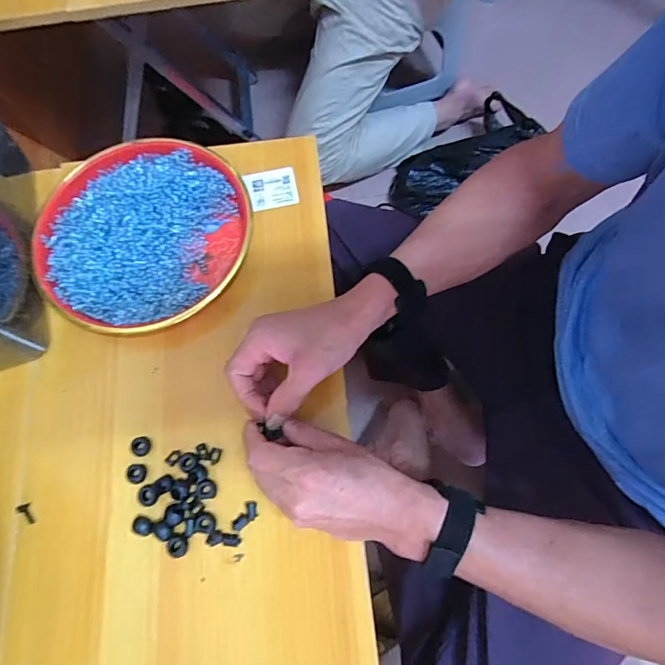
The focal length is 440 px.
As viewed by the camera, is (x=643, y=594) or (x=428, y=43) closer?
(x=643, y=594)

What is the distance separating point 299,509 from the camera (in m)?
0.310

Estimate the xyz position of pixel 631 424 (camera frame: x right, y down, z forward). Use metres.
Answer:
(0.237, 0.073, 0.346)

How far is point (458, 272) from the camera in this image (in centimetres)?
39.7

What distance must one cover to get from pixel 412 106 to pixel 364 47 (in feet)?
0.718

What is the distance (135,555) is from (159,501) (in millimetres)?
43

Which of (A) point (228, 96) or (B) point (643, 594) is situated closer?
(B) point (643, 594)

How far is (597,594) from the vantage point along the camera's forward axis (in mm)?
285

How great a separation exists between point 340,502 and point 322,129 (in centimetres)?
72.9

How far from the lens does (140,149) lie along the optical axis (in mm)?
464

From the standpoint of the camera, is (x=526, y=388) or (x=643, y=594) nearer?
(x=643, y=594)

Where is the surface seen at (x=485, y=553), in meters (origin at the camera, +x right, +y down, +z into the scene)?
(0.111, 0.160, 0.315)

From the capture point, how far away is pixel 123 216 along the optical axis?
1.397 feet

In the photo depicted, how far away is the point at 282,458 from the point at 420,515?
11.2 centimetres

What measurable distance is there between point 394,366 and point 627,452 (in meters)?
0.344

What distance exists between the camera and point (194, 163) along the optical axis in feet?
1.511

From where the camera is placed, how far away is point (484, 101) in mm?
938

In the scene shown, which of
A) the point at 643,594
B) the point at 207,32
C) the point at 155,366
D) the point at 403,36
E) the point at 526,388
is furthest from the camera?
the point at 207,32

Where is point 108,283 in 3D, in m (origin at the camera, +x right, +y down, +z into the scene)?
(-0.212, -0.046, 0.412)

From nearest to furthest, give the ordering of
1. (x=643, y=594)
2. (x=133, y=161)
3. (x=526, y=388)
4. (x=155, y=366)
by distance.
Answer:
(x=643, y=594), (x=155, y=366), (x=133, y=161), (x=526, y=388)

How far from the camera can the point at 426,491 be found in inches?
13.12

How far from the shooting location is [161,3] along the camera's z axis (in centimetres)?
57.1

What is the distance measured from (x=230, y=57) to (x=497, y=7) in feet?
2.182
